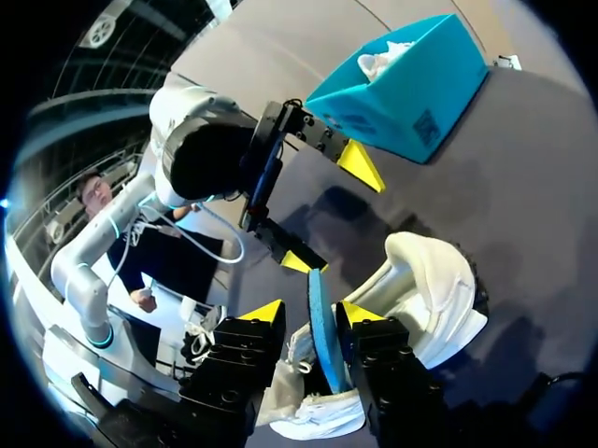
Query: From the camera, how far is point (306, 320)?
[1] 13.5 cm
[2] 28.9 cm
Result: [2] 28.9 cm
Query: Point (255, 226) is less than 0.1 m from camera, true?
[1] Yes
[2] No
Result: [2] No
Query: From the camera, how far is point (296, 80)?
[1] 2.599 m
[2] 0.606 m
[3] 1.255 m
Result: [3] 1.255 m
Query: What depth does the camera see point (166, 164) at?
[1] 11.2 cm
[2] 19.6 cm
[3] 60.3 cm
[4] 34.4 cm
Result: [1] 11.2 cm
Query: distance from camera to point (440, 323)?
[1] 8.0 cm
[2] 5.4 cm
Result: [1] 8.0 cm
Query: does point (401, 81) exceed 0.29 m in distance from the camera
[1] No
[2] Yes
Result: [1] No
